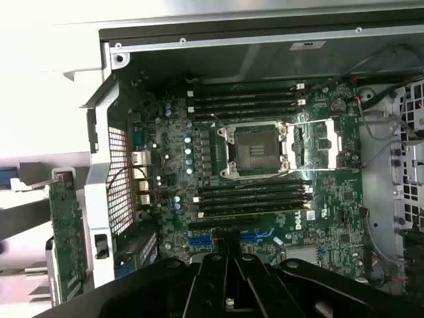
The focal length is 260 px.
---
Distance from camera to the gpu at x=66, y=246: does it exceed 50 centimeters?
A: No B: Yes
A
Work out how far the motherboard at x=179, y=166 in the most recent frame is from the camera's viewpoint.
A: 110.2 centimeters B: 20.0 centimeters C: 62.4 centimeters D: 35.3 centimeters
D
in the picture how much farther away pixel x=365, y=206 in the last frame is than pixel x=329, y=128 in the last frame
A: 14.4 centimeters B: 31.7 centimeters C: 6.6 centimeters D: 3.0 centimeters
C
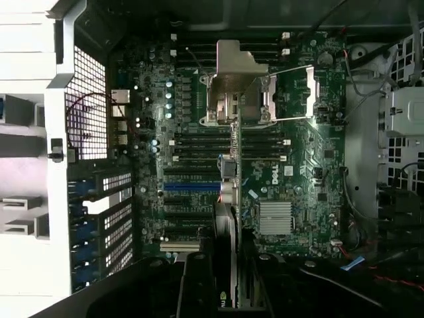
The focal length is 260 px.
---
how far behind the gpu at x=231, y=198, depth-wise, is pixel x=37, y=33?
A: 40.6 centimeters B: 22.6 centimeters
B
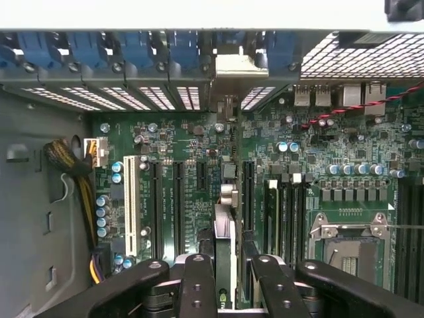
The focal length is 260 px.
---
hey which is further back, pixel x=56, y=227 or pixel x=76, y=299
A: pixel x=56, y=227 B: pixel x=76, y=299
A
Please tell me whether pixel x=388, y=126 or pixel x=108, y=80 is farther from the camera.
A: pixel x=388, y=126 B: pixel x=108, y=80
A
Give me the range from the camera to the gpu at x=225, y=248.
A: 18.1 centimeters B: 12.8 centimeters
B
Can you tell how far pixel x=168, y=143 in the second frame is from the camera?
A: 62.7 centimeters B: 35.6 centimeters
B
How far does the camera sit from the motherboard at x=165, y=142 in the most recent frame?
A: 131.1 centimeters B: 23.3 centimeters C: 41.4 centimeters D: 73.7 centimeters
B
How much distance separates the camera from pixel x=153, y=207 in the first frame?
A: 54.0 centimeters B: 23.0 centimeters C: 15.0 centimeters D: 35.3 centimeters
D
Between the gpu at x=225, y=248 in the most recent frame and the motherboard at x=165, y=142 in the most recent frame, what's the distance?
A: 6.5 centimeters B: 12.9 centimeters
B
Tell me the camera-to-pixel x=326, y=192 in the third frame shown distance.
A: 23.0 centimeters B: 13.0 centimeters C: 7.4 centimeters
A
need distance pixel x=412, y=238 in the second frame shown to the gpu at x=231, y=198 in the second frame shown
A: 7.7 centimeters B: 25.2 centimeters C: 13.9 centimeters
B
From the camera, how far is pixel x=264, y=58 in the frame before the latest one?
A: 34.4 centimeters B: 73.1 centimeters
A
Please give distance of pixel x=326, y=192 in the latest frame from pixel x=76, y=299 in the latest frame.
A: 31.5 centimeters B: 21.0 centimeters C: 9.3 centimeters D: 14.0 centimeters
B
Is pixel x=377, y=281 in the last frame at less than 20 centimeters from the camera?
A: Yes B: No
B
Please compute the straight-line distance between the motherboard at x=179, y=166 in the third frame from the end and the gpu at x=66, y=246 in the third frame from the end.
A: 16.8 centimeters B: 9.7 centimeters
A
